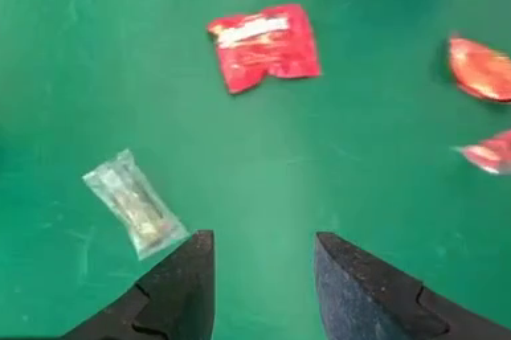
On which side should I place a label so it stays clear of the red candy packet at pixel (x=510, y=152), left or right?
Left

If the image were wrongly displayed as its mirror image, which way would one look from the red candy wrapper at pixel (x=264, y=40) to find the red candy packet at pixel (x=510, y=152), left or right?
Left

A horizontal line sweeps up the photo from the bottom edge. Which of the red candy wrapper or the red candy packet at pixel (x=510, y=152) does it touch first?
The red candy packet

